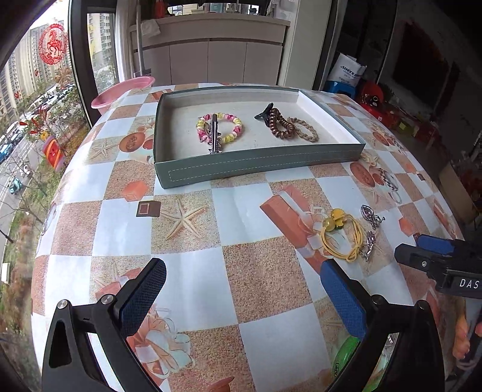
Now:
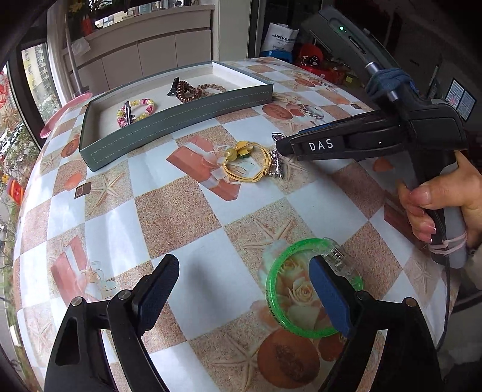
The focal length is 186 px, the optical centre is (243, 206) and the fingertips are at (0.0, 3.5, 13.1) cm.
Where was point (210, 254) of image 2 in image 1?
[298, 326]
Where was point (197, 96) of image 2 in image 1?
[291, 132]
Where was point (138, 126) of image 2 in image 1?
[233, 156]
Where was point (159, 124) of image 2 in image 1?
[256, 161]
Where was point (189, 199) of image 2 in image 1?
[285, 266]
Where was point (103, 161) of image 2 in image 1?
[180, 181]
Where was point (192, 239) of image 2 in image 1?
[283, 310]
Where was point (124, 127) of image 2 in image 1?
[213, 148]
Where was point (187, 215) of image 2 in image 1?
[282, 284]
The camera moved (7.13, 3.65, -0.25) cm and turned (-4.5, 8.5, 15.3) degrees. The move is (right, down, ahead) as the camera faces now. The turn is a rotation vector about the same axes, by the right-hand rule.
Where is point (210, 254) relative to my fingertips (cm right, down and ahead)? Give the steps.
Match in image 1: (298, 326)
Lens distortion: too large to triangulate
Depth ≈ 13.4 cm
Right of the camera = (x - centre x) × depth / focal length = (210 - 243) × 13.4 / 186 = -2.4 cm
Down from the camera = (y - centre y) × depth / focal length = (254 - 206) × 13.4 / 186 = 3.5 cm
Offset = (right, down, depth) - fingertips = (-2.4, 3.5, 13.4) - (0.0, 3.5, 13.1) = (-2.4, 0.0, 0.3) cm
Between the fingers? maybe
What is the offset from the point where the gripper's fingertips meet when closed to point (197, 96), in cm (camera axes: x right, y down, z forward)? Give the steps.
Match in image 1: (291, 132)
Lens distortion: too large to triangulate
Depth ≈ 24.7 cm
Right of the camera ≈ -7.1 cm
Down from the camera ≈ -17.1 cm
Offset = (right, down, depth) - fingertips = (-7.1, -17.1, 24.7) - (0.0, 3.5, 13.1) = (-7.1, -20.6, 11.6) cm
Between the fingers? no
